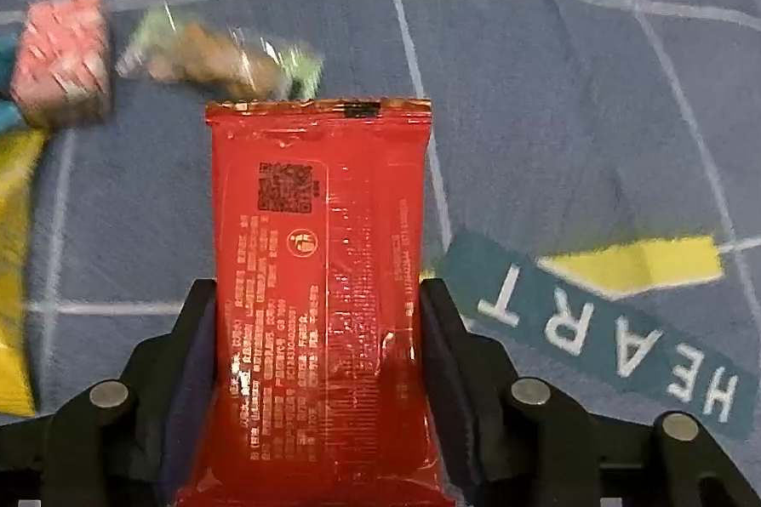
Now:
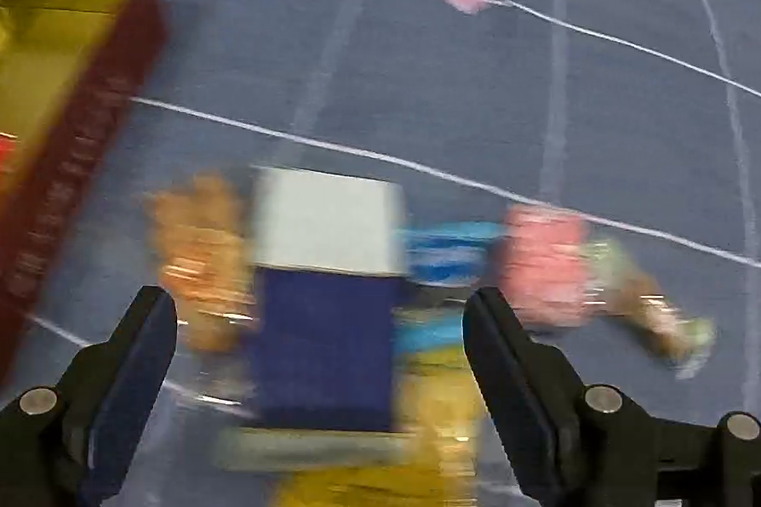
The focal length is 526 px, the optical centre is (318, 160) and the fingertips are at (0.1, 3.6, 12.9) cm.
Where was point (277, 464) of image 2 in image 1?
out of view
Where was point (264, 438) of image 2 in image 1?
out of view
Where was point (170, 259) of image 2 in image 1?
out of view
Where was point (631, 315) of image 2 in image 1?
[189, 68]
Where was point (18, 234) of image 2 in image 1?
out of view
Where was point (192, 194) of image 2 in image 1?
out of view
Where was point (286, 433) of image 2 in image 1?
out of view
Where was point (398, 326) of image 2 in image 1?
out of view
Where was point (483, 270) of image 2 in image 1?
[3, 74]
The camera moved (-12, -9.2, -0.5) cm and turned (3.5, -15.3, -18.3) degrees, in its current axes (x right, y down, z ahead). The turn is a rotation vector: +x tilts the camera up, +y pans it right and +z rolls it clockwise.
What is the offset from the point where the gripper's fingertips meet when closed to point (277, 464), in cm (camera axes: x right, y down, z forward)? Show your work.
In image 1: out of view, so can't triangulate
Depth by eye ≈ 14.5 cm
Right of the camera ≈ -1.3 cm
Down from the camera ≈ 9.5 cm
From the fingertips = (right, down, depth) - fingertips = (-1.3, 9.5, 14.5) - (0.1, 3.6, 12.9) = (-1.4, 5.9, 1.6) cm
Would closing now pinch that exact spot? no
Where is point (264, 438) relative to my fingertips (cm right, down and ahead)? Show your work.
In image 1: out of view, so can't triangulate
Depth by eye ≈ 14.4 cm
Right of the camera ≈ -1.7 cm
Down from the camera ≈ 8.5 cm
From the fingertips = (right, down, depth) - fingertips = (-1.7, 8.5, 14.4) - (0.1, 3.6, 12.9) = (-1.8, 4.9, 1.5) cm
Would closing now pinch that exact spot? no
